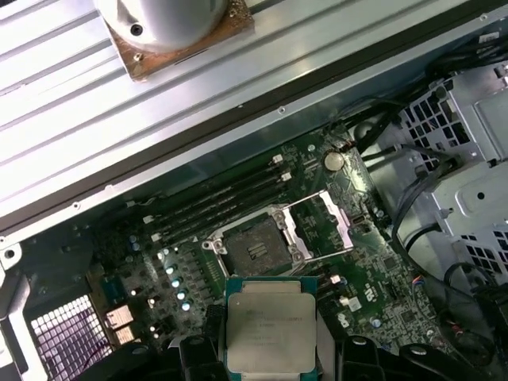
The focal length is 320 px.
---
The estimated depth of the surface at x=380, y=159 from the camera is 0.35 metres.
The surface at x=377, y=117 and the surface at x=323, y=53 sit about 0.10 metres from each other.
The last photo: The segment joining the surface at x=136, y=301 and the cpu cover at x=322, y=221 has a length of 0.21 metres.
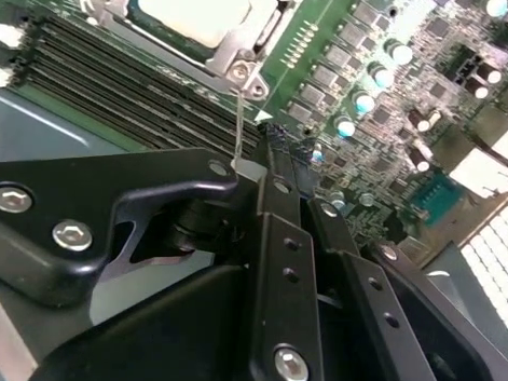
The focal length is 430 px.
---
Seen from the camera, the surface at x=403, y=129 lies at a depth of 0.21 metres.
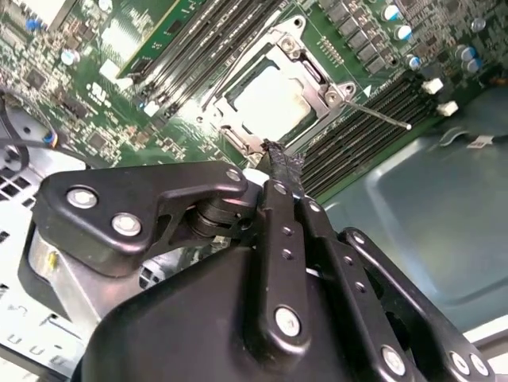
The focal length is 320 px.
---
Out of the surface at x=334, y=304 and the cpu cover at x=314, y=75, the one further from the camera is the cpu cover at x=314, y=75.
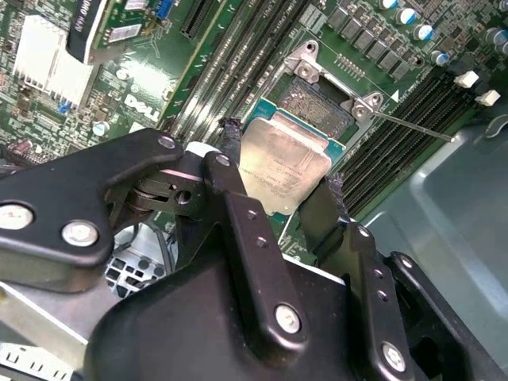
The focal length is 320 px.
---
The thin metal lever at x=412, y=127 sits 0.22 metres from the camera.
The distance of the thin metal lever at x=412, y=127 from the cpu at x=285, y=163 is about 0.12 metres.
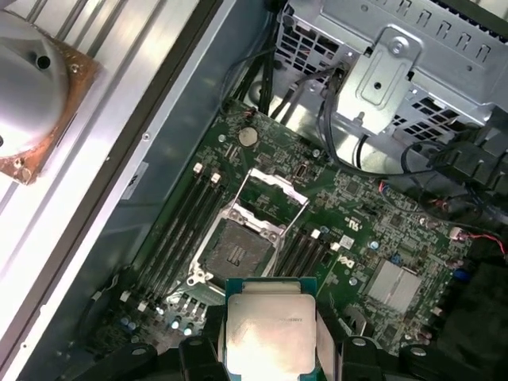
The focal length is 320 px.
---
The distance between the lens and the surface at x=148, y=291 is 0.32 metres.
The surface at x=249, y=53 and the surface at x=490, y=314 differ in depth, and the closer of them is the surface at x=490, y=314.
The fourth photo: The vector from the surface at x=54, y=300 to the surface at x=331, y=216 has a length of 0.10 metres.
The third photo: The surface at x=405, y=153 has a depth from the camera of 0.24 metres.
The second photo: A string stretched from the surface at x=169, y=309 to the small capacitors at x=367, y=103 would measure 0.15 metres.
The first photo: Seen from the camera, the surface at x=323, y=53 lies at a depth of 0.37 metres.
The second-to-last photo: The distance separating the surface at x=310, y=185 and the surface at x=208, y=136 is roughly 0.10 metres.
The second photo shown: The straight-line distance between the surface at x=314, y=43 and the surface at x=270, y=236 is 0.13 metres.
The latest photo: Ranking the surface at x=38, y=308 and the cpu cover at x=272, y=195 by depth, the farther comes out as the cpu cover at x=272, y=195.
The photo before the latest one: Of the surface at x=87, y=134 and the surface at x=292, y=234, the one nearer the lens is the surface at x=87, y=134.
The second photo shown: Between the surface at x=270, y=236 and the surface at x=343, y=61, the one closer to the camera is the surface at x=270, y=236.
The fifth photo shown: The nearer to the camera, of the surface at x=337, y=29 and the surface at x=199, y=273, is the surface at x=337, y=29.
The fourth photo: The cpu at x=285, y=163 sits 0.14 metres from the camera.
